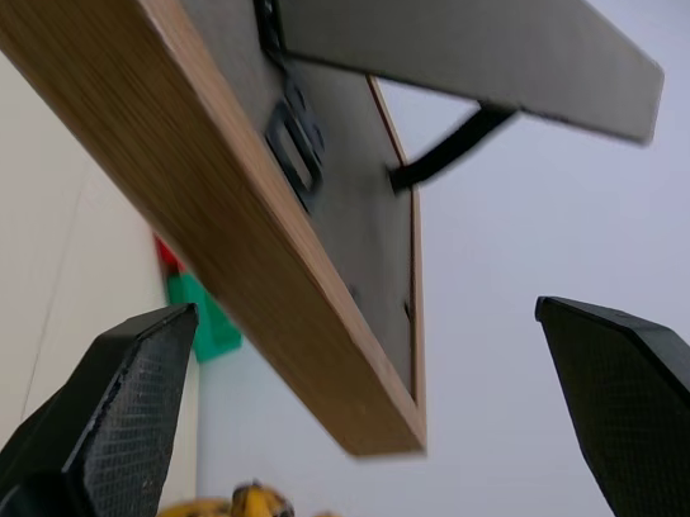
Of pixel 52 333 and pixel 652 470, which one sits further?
pixel 52 333

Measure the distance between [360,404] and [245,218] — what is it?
0.064m

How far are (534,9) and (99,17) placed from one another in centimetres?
11.0

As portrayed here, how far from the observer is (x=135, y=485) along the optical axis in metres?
0.068

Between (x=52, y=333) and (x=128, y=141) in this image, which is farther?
(x=52, y=333)

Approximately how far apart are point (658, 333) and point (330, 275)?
0.057 metres

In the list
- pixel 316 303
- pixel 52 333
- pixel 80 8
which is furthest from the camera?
pixel 52 333

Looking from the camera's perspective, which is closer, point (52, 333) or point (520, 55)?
point (520, 55)

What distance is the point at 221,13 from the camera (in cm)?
9.2

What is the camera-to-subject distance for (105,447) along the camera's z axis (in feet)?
0.198

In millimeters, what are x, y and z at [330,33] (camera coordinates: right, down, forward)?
(-3, -49, 109)

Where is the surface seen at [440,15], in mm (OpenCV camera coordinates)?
(22, -56, 118)

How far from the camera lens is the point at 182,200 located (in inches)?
3.33

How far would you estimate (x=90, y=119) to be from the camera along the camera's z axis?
3.00 inches

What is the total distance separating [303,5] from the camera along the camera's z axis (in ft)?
0.352

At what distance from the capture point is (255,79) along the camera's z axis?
0.099 m

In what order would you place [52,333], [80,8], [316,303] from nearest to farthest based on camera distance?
[80,8], [316,303], [52,333]

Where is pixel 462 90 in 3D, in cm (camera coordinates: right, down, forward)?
(2.8, -4.0, 12.1)

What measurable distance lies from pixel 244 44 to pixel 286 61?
0.018 m

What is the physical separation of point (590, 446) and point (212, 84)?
0.290 feet

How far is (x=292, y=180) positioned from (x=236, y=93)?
2.3 cm

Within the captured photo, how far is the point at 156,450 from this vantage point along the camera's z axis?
0.079m

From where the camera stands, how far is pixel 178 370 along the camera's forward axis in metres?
0.093
